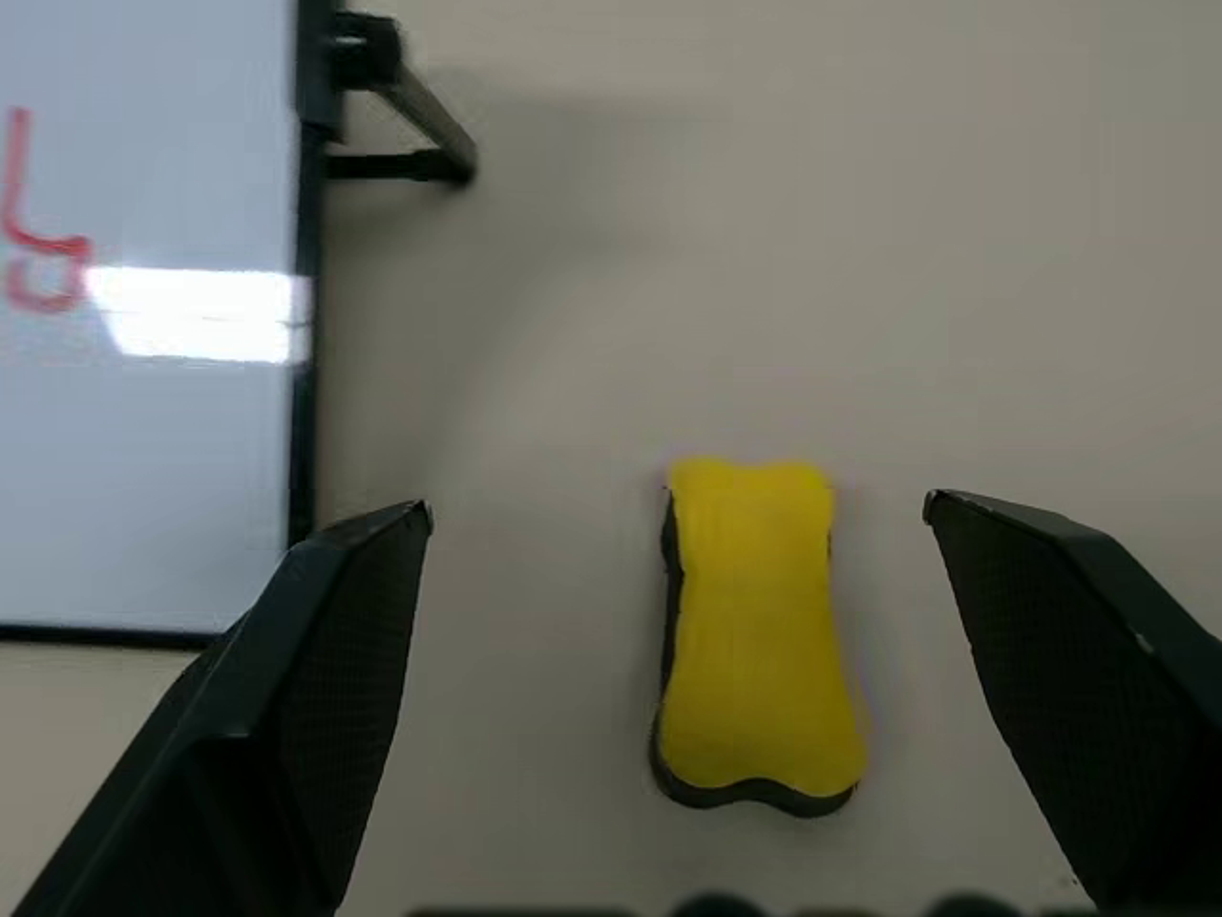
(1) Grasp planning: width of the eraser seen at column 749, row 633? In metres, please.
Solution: 0.034
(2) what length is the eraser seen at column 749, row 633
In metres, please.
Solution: 0.068
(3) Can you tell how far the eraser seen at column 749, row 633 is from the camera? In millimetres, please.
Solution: 148
